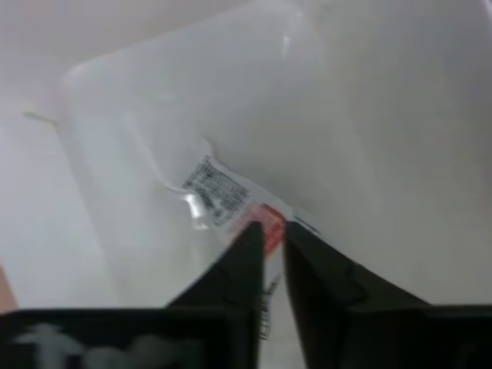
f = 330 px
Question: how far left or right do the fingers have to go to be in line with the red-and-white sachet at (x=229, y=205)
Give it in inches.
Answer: 0.8 left

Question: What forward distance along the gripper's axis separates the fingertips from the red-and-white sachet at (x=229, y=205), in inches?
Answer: 1.4

